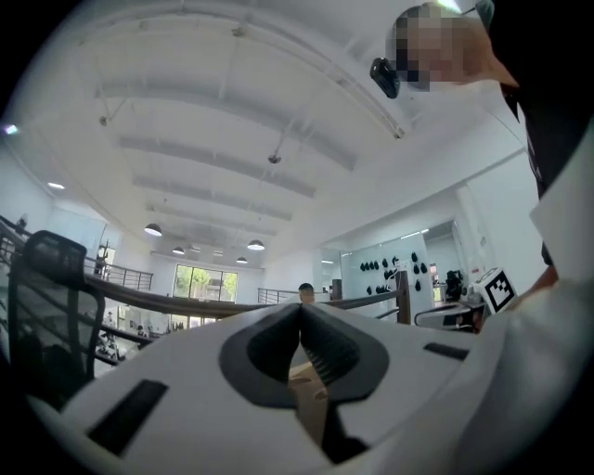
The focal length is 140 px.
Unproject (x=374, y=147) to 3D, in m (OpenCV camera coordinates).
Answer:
(1.539, -1.778, 2.318)

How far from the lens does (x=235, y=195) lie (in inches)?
160.63

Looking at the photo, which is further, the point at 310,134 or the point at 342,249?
the point at 342,249

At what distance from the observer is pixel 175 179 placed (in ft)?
10.323

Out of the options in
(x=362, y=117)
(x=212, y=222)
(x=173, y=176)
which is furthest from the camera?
(x=212, y=222)

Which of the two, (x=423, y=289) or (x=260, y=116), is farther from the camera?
(x=423, y=289)

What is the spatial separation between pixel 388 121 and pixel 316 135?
4.224ft

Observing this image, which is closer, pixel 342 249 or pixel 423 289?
pixel 423 289

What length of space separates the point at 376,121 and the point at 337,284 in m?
3.066

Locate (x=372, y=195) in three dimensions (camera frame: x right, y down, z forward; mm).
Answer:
(1375, -741, 2333)

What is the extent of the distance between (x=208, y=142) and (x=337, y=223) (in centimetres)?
334.7

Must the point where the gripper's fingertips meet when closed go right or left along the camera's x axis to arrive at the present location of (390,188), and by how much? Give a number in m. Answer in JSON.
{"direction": "right", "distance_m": 1.543}

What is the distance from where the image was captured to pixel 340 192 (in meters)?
3.163

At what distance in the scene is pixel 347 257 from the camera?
4891mm

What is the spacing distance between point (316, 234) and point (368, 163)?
2.067 meters

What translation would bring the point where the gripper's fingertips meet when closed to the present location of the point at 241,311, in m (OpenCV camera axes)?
(-0.285, 0.324, 0.508)

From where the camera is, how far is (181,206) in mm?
4068

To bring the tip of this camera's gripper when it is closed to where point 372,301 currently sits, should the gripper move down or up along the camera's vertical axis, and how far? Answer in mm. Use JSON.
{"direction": "down", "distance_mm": 573}

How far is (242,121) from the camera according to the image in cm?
181.8

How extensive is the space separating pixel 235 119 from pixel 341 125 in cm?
188.4

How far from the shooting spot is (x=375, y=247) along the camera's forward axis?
409.1 cm

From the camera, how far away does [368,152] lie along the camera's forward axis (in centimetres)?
250.1

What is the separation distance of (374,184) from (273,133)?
212.6cm

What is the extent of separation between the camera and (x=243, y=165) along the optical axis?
3.069 metres

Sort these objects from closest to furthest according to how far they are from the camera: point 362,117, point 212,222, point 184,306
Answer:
point 184,306 → point 362,117 → point 212,222

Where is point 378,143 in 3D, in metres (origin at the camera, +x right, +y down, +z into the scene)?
(1.569, -1.802, 2.210)

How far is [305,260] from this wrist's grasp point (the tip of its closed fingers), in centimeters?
423.9
